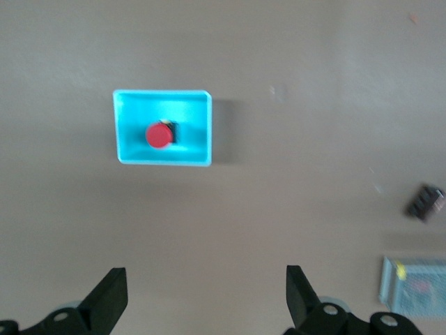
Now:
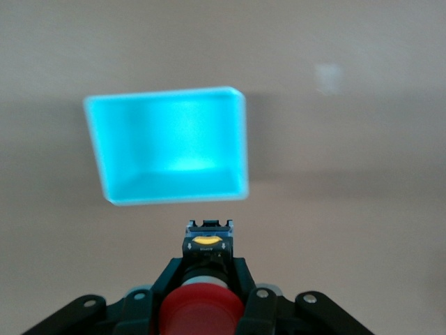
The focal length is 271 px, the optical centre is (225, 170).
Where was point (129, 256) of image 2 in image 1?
[127, 211]
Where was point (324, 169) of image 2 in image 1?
[273, 158]
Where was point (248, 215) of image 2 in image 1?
[217, 187]
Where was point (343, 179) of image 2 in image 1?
[287, 167]
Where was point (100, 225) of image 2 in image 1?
[109, 184]
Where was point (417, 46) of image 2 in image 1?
[338, 77]
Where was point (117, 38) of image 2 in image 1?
[139, 55]
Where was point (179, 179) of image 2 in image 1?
[169, 154]
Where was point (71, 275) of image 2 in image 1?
[83, 221]
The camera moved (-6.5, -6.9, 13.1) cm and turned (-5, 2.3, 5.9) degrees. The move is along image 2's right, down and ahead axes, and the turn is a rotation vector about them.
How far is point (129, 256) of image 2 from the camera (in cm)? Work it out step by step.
Same point in image 1: (127, 211)
Lens distortion: small
Without the rotation = (127, 211) rotated by (5, -2.3, -5.9) degrees = (119, 198)
Shift in y = 198 - 256 = -58 px
Pixels from centre = 198 - 170 = 28 px
Depth = (focal length * move down - pixels from centre * move ahead) / shift = (271 * (-6.9) - 28 * 13.1) / (-58) = (-1869.9 - 366.8) / (-58) = -2236.7 / (-58) = 38.6 cm
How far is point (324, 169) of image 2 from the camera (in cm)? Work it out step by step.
Same point in image 1: (273, 158)
Lens distortion: small
Without the rotation = (273, 158) rotated by (5, -2.3, -5.9) degrees = (260, 130)
Shift in x = 260 - 324 = -64 px
Pixels from centre = 260 - 225 = 35 px
Depth = (focal length * move right - pixels from centre * move ahead) / shift = (271 * (-6.5) - 35 * 13.1) / (-64) = (-1761.5 - 458.5) / (-64) = -2220 / (-64) = 34.7 cm
